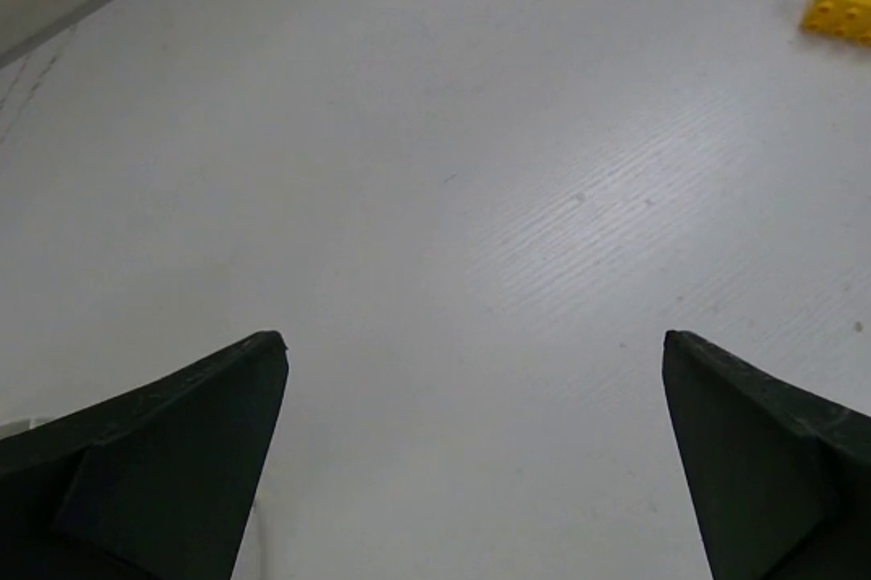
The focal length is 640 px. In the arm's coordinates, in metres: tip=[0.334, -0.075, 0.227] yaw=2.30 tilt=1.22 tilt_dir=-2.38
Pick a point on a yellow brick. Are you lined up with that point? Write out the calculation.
Yellow brick: pixel (870, 12)
Going straight down, the gripper lands at: (522, 430)
Offset right in the image ≈ 0.217 m
Offset up in the image ≈ 0.239 m
Image right, in the arm's axes = (cos(yaw), sin(yaw)) = (cos(2.30), sin(2.30)) = (-0.666, 0.746)
Image up, in the arm's axes = (-sin(yaw), cos(yaw)) = (-0.746, -0.666)
Move = offset right × image right + offset up × image up = 0.217 × (-0.666, 0.746) + 0.239 × (-0.746, -0.666) = (-0.323, 0.003) m
Goal = tip + move = (0.334, -0.075) + (-0.323, 0.003) = (0.011, -0.072) m
Length of the move = √((-0.323)² + 0.003²) = 0.323 m
Lined up (within 0.02 m)? 0.323 ≥ 0.02, so no
